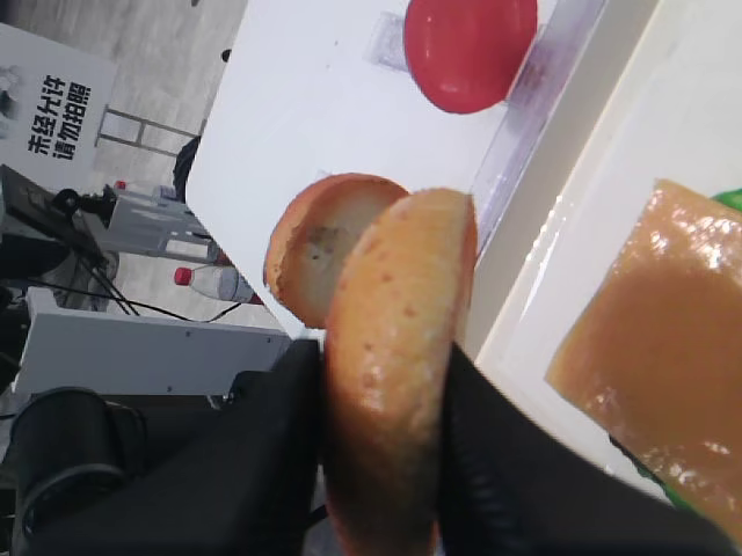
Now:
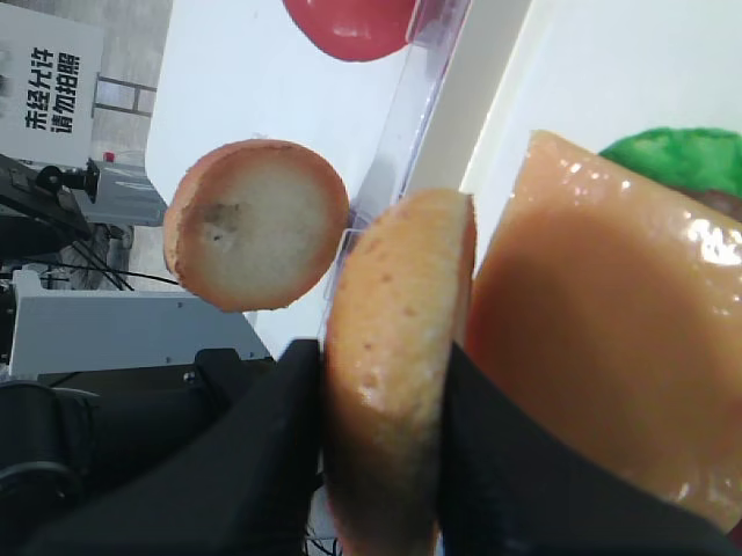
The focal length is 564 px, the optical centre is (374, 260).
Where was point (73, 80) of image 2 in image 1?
[81, 109]
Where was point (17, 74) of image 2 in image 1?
[27, 99]
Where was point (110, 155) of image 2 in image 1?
[122, 184]
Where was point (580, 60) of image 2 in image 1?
[665, 128]
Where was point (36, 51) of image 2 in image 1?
[49, 79]
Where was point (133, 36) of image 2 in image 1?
[141, 73]
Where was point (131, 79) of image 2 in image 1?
[135, 114]
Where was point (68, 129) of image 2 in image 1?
[70, 156]
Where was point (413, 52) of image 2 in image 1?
[497, 110]
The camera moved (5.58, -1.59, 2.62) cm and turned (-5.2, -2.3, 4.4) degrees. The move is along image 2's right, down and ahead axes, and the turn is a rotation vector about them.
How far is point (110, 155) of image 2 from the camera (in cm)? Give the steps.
Match in image 1: (122, 184)
Lens distortion: small
With the camera's turn undone = (122, 184) rotated by (5.2, 2.3, -4.4) degrees = (138, 152)
Parallax in x = 138 - 110 = 28 px
Pixels from centre = 138 - 374 = -236 px
Depth = (focal length * move right - pixels from centre * move ahead) / parallax = (564 * 5.58 - (-236) * 2.62) / 28 = (3147.12 - (-618.32)) / 28 = 3765.44 / 28 = 134.5 cm
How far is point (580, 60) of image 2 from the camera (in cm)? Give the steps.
Match in image 1: (665, 128)
Lens distortion: small
With the camera's turn undone = (665, 128) rotated by (5.2, 2.3, -4.4) degrees = (689, 45)
Parallax in x = 689 - 580 = 109 px
Pixels from centre = 689 - 374 = 315 px
Depth = (focal length * move right - pixels from centre * move ahead) / parallax = (564 * 5.58 - 315 * 2.62) / 109 = (3147.12 - 825.3) / 109 = 2321.82 / 109 = 21.3 cm
